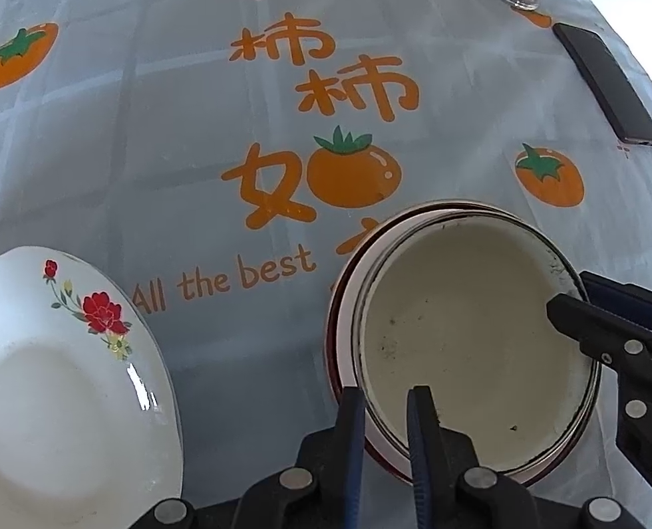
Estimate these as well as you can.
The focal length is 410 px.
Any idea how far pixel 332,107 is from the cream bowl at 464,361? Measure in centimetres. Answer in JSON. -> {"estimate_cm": 18.1}
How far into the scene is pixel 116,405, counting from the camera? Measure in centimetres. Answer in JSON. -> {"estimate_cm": 16.5}
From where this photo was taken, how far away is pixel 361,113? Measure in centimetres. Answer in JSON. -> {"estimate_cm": 25.9}
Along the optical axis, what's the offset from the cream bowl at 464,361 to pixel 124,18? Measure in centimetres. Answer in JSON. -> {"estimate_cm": 10.8}
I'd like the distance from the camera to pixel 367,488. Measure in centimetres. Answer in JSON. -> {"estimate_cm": 18.2}
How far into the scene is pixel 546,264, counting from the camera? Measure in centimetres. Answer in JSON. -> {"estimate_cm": 15.7}
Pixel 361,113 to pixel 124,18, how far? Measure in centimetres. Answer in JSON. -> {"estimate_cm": 23.7}
